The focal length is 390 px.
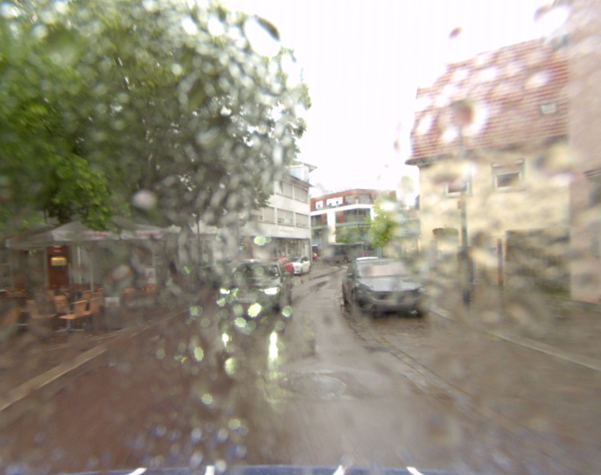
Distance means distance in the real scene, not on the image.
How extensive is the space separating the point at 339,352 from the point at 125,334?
184 inches

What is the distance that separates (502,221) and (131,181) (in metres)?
15.9

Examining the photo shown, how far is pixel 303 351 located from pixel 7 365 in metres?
5.37

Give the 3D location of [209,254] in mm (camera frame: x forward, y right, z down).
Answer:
(26080, -6475, 1137)

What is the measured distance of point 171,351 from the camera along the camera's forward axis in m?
6.91

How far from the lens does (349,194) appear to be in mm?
78040

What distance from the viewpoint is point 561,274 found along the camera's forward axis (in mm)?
14181

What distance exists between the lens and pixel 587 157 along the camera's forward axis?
1055 cm

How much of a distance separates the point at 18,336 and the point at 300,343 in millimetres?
6548

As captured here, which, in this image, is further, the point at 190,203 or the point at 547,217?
the point at 547,217

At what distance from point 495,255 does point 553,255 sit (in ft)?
7.61

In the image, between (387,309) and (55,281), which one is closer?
(387,309)

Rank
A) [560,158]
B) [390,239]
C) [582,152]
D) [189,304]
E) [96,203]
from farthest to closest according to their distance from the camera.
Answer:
[390,239] > [560,158] > [189,304] > [582,152] > [96,203]

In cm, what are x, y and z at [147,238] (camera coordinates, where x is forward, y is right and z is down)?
(1141, -482, 1)

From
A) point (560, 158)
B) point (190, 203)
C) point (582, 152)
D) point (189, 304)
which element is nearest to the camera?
point (582, 152)

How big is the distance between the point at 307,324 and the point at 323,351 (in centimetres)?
306

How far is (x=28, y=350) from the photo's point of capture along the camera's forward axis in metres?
6.55

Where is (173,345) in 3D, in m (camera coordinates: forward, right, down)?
(7.37, -2.62, 2.17)

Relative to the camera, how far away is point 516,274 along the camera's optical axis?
47.5ft

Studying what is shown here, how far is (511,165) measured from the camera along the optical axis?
19.6 meters

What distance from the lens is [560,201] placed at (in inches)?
744

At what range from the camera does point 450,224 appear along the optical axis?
66.6 feet

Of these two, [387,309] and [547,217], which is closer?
[387,309]
